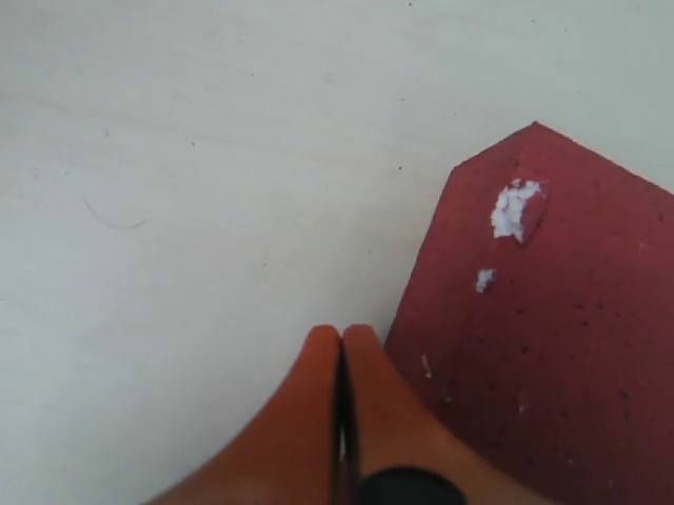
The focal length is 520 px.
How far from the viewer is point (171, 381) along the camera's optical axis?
151mm

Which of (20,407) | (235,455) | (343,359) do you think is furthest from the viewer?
(20,407)

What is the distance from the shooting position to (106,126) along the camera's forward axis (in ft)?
0.52

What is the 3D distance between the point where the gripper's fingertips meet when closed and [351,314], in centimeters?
4.7

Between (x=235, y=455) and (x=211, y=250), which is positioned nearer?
(x=235, y=455)

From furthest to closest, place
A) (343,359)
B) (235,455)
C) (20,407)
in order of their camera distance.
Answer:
(20,407) > (343,359) > (235,455)

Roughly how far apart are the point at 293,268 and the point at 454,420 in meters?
0.07

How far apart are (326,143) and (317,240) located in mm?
33

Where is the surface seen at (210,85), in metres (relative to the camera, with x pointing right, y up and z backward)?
(-0.040, 0.046, -0.168)

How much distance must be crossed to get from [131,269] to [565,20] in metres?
0.18

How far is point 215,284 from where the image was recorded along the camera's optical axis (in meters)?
0.16

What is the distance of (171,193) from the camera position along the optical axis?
159 millimetres

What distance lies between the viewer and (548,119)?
196 mm

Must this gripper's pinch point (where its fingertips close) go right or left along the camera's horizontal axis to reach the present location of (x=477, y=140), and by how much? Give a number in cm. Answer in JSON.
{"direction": "right", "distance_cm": 5.0}

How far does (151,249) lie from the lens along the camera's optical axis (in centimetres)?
15.5

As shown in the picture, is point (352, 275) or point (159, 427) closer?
point (159, 427)

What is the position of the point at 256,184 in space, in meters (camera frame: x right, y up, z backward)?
(-0.025, 0.014, -0.166)

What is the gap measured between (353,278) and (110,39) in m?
0.11

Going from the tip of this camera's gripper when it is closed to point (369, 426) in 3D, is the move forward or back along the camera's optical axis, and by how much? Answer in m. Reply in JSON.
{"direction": "back", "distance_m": 0.043}

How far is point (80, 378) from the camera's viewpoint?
14.5cm

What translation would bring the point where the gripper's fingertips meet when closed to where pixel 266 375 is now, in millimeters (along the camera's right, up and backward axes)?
(-22, -12, -38)

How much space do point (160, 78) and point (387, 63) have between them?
0.08 meters

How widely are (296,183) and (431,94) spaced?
0.06 metres

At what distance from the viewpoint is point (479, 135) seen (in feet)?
0.62

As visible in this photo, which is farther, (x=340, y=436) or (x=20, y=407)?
(x=20, y=407)

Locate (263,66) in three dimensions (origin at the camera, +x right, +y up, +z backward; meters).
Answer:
(-0.024, 0.054, -0.173)

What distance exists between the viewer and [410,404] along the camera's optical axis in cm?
8.3
